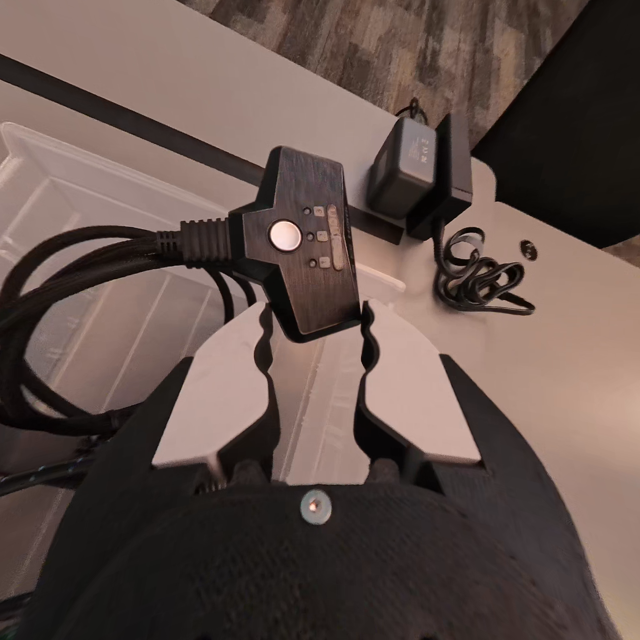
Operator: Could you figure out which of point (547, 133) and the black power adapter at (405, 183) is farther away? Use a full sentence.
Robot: In terms of distance to the camera, between point (547, 133) and the black power adapter at (405, 183) the larger belongs to point (547, 133).
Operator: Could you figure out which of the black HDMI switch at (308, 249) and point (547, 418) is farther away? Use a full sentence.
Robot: In terms of distance to the camera, between the black HDMI switch at (308, 249) and point (547, 418) the larger belongs to point (547, 418).
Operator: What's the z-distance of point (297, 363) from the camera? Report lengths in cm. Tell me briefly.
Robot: Along the camera's viewing axis, point (297, 363) is 23.8 cm out.
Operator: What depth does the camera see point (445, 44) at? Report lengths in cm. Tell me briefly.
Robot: Measured from the camera, point (445, 44) is 163.3 cm away.
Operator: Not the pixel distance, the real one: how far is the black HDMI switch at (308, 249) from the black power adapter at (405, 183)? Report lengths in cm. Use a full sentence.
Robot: The black HDMI switch at (308, 249) and the black power adapter at (405, 183) are 17.6 cm apart.
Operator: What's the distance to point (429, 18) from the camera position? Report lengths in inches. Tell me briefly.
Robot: Point (429, 18) appears at a camera distance of 65.1 in.
